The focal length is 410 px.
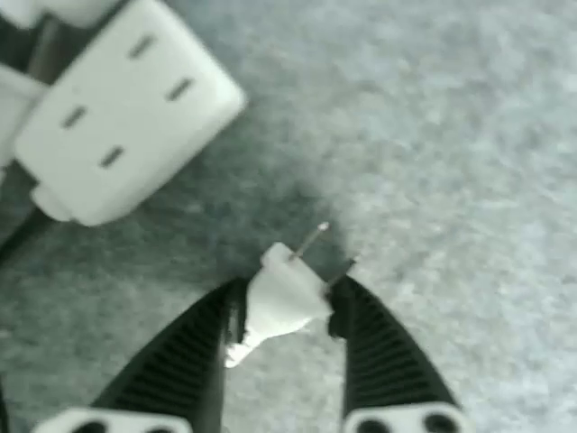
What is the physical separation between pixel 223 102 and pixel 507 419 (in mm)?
129

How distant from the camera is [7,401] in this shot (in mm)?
128

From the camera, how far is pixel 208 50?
0.102 m

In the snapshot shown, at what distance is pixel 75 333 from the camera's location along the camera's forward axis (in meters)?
0.122

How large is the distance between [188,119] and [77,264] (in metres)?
0.060

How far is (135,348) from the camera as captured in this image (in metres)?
0.123

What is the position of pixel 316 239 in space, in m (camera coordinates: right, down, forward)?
(0.005, 0.006, 0.115)

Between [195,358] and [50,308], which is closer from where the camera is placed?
[195,358]

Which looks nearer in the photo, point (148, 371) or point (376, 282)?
point (148, 371)

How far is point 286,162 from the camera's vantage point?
10.8 centimetres

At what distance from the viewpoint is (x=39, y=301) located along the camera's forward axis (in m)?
0.119

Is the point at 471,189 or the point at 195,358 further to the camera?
the point at 471,189

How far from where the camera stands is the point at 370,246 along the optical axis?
115mm

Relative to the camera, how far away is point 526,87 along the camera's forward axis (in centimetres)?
10.4

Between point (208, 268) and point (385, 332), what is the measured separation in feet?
0.170

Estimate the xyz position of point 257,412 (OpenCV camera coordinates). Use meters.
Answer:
(-0.013, 0.062, 0.129)

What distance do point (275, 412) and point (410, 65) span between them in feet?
0.360
